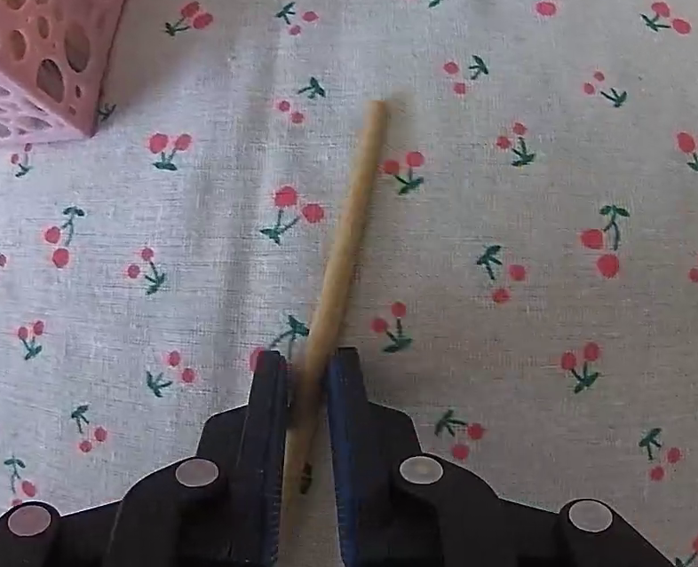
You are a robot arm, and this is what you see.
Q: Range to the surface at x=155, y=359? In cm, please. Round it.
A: ~14 centimetres.
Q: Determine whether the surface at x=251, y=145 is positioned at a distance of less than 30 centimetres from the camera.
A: Yep.
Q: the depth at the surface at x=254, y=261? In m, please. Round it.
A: ~0.14 metres.
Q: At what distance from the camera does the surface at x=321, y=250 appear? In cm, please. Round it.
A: ~14 centimetres.
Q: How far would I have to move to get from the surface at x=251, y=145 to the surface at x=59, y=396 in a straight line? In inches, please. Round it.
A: ~4 inches.
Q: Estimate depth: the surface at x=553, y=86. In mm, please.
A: ~135 millimetres.
